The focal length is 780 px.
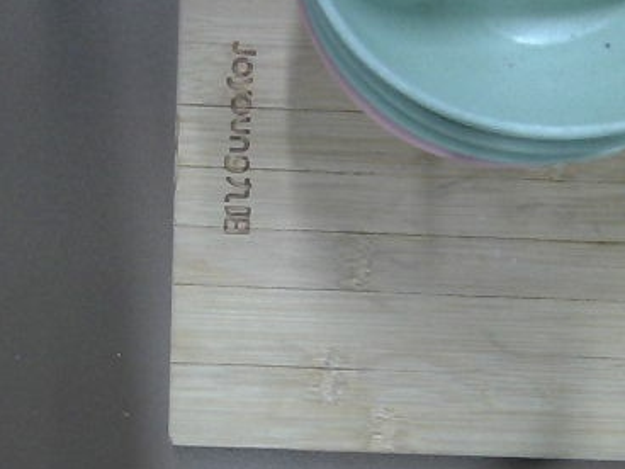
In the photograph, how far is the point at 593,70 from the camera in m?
0.230

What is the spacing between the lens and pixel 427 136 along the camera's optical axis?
22.0cm

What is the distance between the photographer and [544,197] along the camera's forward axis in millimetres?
305

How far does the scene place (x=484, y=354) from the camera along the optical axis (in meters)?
0.307

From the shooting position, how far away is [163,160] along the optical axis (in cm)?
31.0

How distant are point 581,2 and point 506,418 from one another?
0.513 ft

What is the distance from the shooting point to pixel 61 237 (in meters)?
0.309

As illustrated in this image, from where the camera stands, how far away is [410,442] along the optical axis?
0.308 m

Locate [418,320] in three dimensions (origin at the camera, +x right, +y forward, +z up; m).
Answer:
(0.041, 0.305, -0.033)

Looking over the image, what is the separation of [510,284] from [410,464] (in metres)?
0.086

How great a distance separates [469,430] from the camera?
12.16 inches

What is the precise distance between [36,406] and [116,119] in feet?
0.398

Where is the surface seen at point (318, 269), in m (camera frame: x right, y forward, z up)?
(0.002, 0.301, -0.013)

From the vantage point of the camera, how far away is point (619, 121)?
0.185 meters

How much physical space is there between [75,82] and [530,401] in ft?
0.713

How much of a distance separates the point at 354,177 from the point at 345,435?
10.1cm

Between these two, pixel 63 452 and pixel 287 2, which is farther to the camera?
pixel 63 452

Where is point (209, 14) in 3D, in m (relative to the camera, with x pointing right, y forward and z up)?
(-0.038, 0.293, 0.081)

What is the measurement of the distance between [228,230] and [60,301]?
7.7cm
